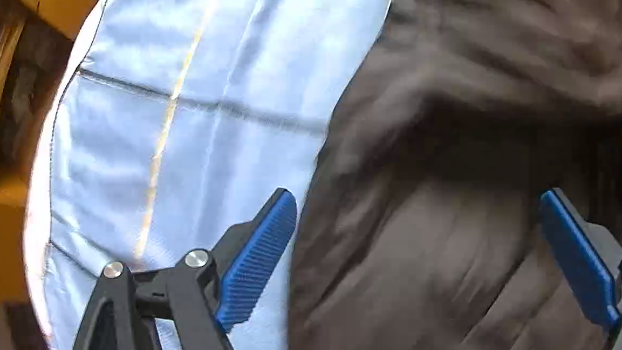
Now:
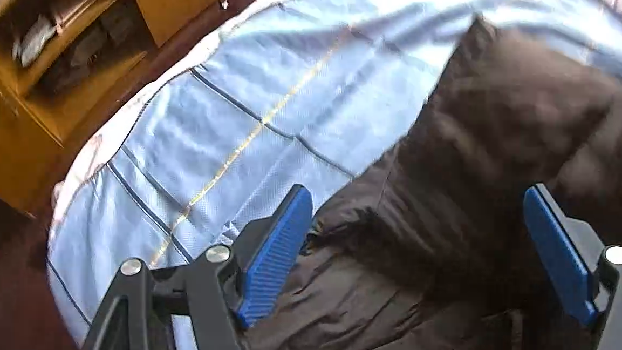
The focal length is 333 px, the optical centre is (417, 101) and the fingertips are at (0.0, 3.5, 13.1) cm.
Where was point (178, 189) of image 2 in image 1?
[116, 238]
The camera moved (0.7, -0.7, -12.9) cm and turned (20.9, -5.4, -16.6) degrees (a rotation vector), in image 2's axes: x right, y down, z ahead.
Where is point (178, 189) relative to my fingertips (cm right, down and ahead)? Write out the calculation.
In image 1: (116, 238)
Lens distortion: too large to triangulate
Depth by eye ≈ 25.1 cm
Right of the camera ≈ -23.0 cm
Down from the camera ≈ 8.5 cm
From the fingertips = (right, down, depth) - fingertips = (-23.0, 8.5, 25.1) - (0.0, 3.5, 13.1) = (-23.0, 5.0, 12.0) cm
If I closed now, would that point be between the fingertips? no
